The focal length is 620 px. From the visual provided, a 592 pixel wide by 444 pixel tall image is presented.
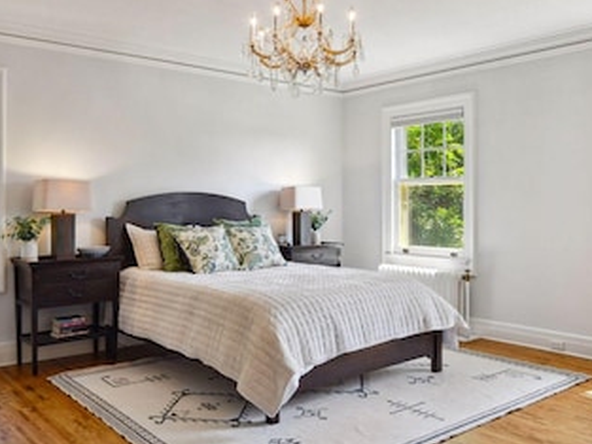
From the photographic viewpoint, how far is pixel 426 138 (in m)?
5.94

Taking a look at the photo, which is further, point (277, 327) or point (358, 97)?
point (358, 97)

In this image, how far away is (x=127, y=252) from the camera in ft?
16.3

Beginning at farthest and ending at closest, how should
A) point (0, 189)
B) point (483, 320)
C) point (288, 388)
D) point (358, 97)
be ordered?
point (358, 97) > point (483, 320) > point (0, 189) > point (288, 388)

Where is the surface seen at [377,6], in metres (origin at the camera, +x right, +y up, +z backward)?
(0.54, 1.44, -4.12)

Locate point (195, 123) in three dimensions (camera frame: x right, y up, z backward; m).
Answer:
(-0.89, 0.88, -5.47)

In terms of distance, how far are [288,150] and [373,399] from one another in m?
3.08

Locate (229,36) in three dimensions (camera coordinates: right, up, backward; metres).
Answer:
(-0.52, 1.45, -4.82)

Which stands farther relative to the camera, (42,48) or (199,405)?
(42,48)

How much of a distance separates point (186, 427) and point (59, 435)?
2.11 ft

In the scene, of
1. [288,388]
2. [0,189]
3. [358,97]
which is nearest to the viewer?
[288,388]

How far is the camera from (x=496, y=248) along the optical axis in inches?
210

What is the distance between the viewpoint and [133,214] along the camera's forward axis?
5.01m

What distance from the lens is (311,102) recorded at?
638 cm

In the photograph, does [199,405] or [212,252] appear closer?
[199,405]

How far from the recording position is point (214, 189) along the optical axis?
5612 millimetres

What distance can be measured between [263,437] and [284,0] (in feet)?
8.59

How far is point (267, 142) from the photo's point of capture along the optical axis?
5.99 m

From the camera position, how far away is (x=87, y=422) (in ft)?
11.0

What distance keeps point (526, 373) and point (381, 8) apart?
8.77 feet

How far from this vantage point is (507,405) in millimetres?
3642

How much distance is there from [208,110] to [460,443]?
3614 millimetres

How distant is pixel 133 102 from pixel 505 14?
9.67ft
